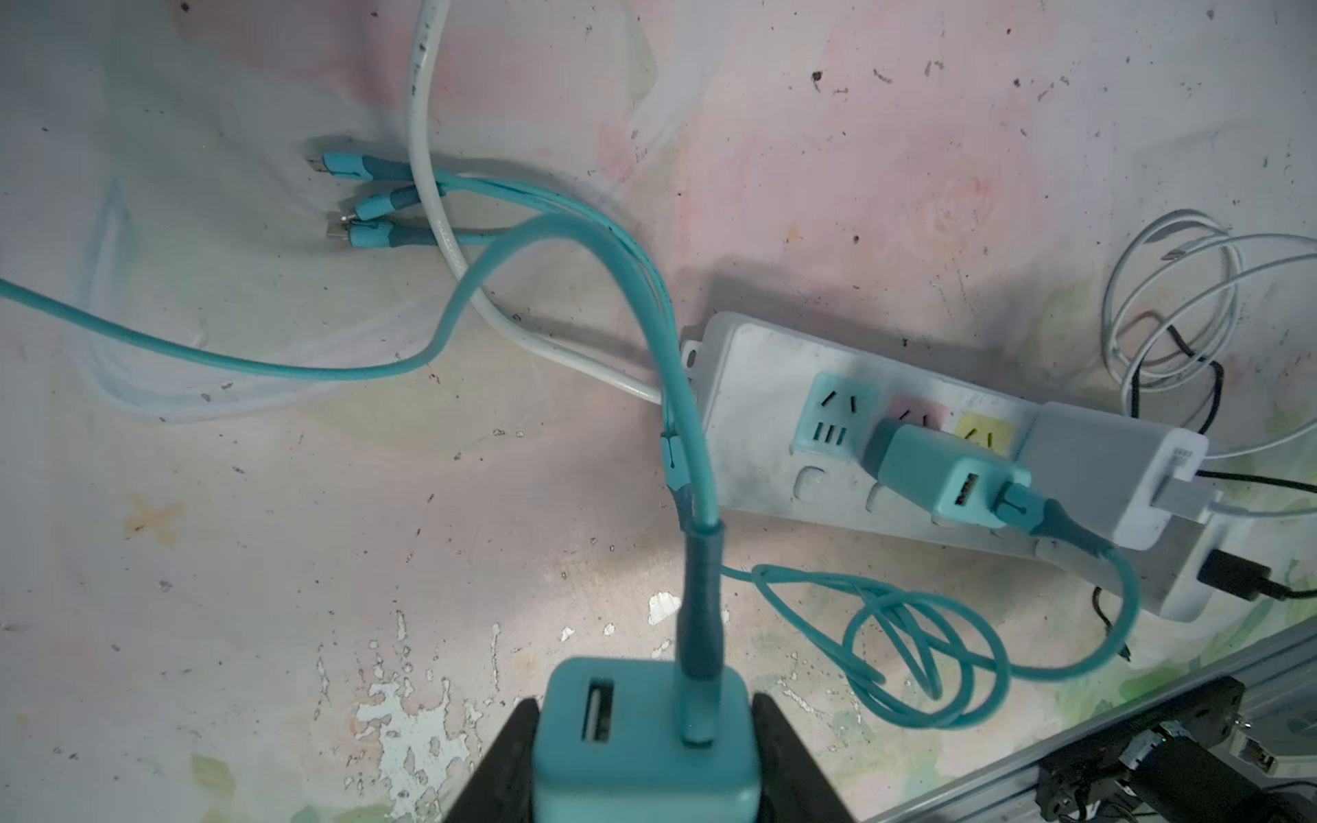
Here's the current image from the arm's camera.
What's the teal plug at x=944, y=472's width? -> roughly 2.9 centimeters
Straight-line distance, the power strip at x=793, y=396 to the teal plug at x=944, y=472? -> roughly 6.2 centimeters
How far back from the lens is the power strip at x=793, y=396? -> roughly 19.5 centimeters
